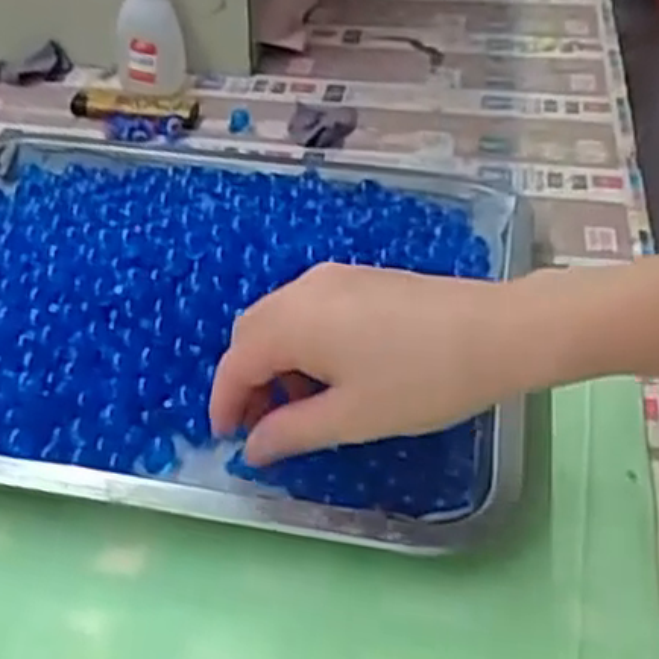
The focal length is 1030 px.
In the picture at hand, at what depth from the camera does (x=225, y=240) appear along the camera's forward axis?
1.473 ft

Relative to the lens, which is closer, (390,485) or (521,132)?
(390,485)

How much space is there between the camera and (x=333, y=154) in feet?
2.036

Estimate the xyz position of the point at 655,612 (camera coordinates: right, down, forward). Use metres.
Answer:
(0.112, 0.098, 0.363)

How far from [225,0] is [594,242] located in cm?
30.1

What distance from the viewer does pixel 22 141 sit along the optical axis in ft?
1.932

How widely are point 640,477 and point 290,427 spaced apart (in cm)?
14.4

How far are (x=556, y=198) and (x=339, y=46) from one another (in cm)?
25.3

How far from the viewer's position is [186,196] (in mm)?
488

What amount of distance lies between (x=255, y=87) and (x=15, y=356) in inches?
13.47

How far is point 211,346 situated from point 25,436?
85mm

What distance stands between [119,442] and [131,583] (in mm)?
64

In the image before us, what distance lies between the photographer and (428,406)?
1.120 feet

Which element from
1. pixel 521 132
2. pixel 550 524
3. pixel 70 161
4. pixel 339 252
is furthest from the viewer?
pixel 521 132

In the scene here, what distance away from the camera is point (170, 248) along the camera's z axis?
44.9 centimetres

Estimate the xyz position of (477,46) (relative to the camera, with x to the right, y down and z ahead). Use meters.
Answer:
(0.108, -0.207, 0.755)

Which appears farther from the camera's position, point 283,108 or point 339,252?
point 283,108

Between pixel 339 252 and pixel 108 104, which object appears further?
pixel 108 104

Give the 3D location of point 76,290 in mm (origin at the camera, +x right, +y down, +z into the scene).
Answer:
(-109, -17, 440)

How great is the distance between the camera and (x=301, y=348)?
346 millimetres

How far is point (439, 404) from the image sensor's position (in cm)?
34.1

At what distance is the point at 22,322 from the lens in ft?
1.408

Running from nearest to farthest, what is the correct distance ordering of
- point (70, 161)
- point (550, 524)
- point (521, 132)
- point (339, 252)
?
point (550, 524) → point (339, 252) → point (70, 161) → point (521, 132)
